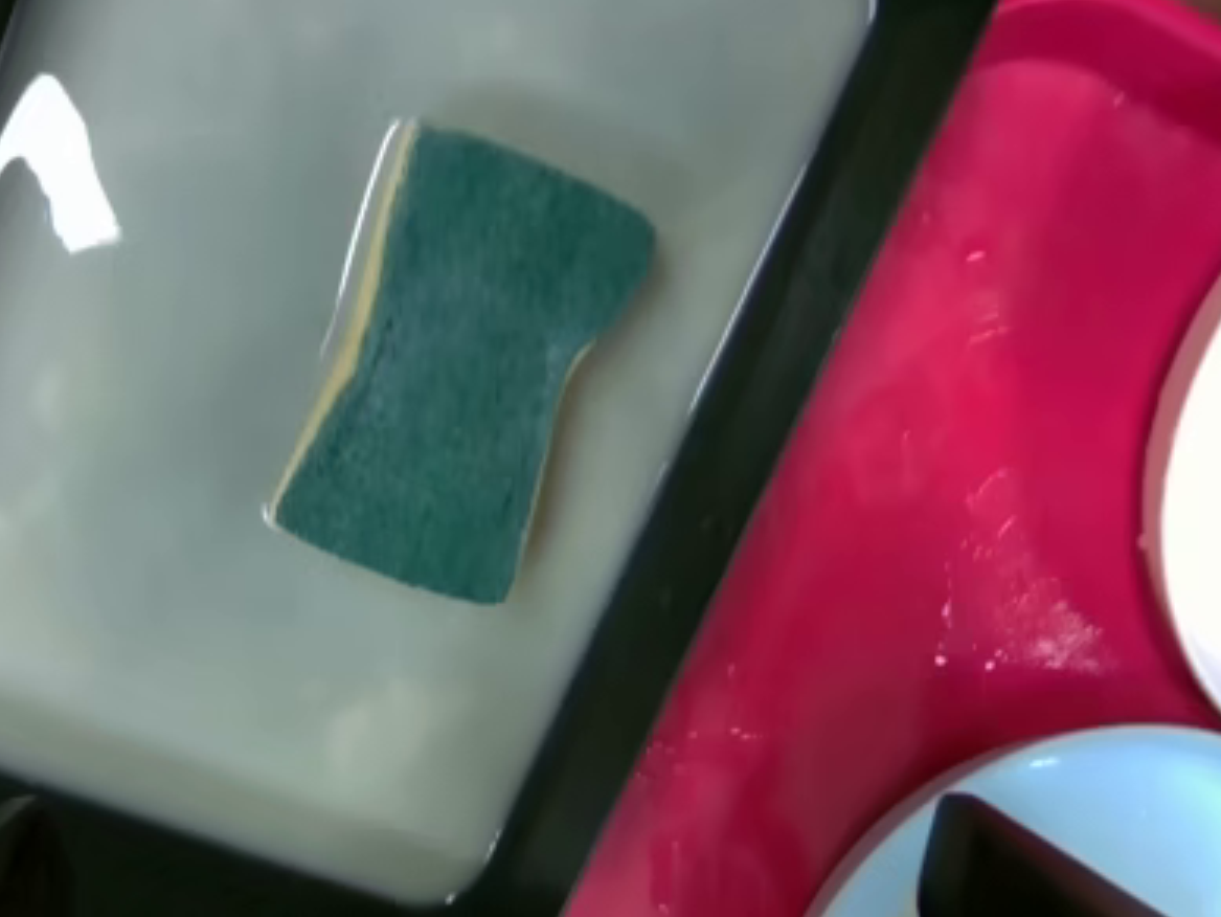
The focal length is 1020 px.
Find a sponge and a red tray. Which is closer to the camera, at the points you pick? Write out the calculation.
Sponge: at (506, 259), depth ≈ 20.4 cm
Red tray: at (930, 632), depth ≈ 26.2 cm
Depths: 20.4 < 26.2
Closer to the camera: sponge
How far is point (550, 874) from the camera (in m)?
0.238
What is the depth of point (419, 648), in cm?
24.8
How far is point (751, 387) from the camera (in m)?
0.226
